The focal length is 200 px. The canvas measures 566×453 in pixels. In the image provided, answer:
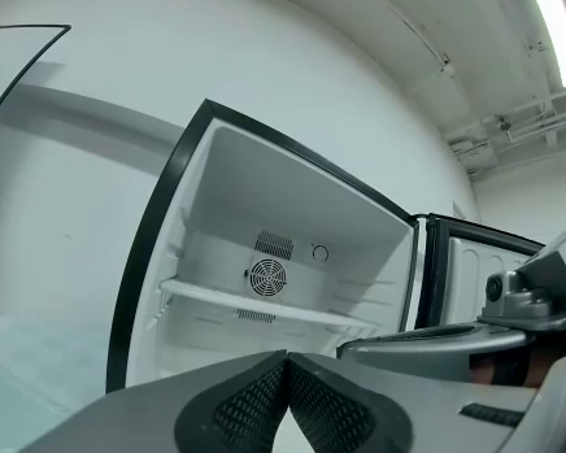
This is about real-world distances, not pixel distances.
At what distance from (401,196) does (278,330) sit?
116.9 cm

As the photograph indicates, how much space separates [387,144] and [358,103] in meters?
0.336

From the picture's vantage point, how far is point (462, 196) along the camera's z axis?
1.739 m

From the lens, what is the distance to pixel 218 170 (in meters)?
0.274

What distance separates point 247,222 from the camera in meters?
0.413

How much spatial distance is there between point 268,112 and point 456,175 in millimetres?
2192

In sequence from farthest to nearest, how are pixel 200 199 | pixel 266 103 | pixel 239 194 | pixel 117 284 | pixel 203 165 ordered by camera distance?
pixel 266 103, pixel 117 284, pixel 239 194, pixel 200 199, pixel 203 165

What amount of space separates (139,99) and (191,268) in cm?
71.5

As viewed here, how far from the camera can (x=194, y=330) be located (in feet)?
1.086

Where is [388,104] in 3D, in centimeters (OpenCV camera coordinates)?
(82.5, -100.4, 134.5)

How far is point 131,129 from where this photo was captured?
0.646 meters

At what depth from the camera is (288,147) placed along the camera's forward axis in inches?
9.45

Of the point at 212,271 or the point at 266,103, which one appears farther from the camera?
the point at 266,103

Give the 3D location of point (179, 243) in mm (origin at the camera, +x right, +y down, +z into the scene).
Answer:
(-132, 19, 236)

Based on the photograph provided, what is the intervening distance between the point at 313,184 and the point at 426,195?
149.6cm

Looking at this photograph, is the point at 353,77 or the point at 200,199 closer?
the point at 200,199

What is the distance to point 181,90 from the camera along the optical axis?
672mm

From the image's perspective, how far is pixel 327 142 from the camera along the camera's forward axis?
3.140ft

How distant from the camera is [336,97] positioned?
1072 mm

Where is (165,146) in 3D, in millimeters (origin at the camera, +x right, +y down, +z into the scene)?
(-466, -329, 708)

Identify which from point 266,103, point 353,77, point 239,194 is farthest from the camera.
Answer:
point 353,77

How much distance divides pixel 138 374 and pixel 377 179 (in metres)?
1.233

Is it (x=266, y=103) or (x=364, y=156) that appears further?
(x=364, y=156)
